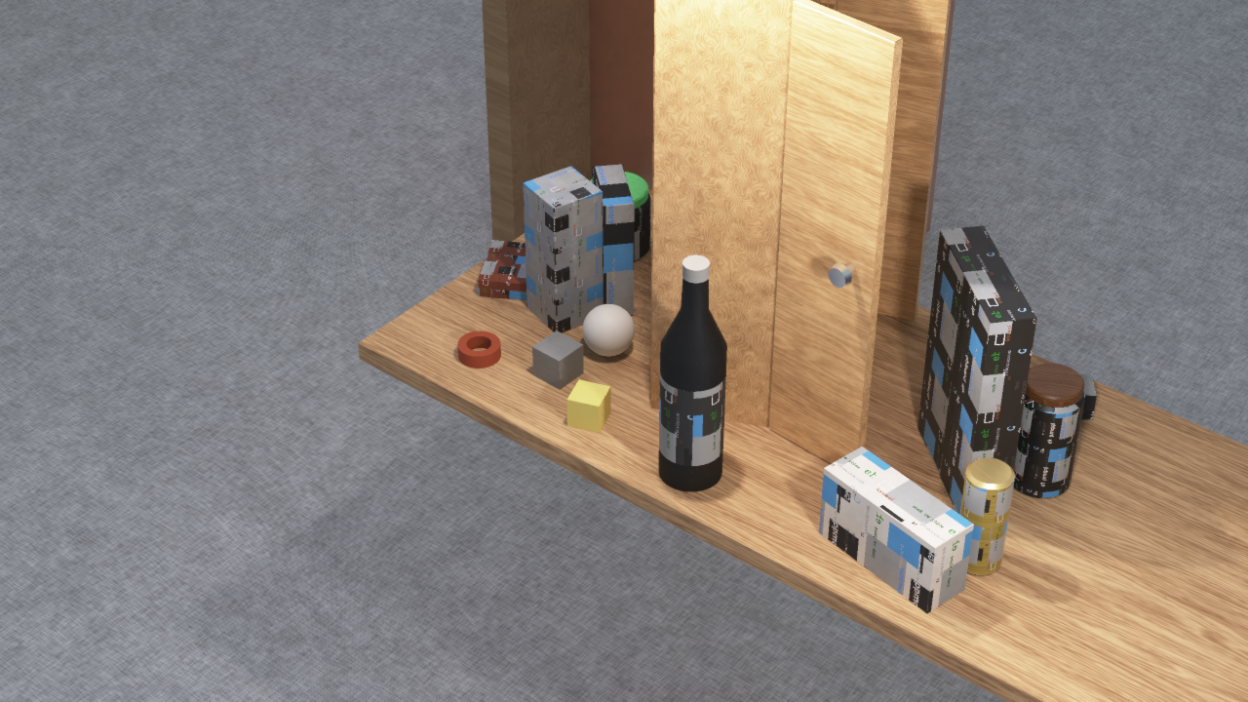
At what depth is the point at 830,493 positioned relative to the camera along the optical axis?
2.309 metres

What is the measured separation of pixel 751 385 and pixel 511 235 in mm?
1653

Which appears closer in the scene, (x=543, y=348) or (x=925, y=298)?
(x=543, y=348)

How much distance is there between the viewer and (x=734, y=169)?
7.562 ft

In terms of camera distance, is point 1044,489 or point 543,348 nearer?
point 1044,489

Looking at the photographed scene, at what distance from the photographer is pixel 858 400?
2368 millimetres

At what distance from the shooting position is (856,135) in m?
2.180

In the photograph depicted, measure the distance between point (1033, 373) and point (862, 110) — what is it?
40.2 centimetres

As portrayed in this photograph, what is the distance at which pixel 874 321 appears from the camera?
2.304 m

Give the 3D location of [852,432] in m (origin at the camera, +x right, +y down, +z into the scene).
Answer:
(0.267, 0.095, 2.400)

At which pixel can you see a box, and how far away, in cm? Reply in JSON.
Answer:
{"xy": [563, 248], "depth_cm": 258.9}

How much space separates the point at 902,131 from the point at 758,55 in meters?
0.376

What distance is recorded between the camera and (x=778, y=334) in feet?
7.922

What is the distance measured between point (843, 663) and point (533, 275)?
3.053 ft

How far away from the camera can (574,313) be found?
8.730ft

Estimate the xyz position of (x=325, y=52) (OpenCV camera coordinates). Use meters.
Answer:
(-0.697, -0.697, 4.789)

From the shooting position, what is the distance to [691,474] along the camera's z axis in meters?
2.399
